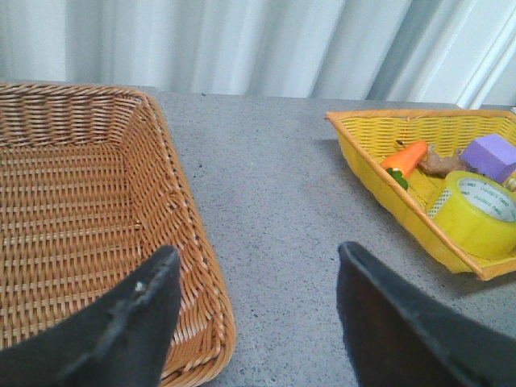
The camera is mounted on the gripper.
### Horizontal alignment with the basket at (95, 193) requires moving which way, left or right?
left

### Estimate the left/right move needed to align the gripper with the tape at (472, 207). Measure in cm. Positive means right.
25.4

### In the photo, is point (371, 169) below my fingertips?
no

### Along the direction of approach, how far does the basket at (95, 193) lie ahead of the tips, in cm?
26.4

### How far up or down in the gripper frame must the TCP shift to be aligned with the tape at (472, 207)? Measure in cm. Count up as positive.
-12.5

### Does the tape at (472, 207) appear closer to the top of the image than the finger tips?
yes

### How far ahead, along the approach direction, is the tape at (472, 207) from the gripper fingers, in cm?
32.4

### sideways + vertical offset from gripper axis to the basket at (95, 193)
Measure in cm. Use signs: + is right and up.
-15.5, -7.9

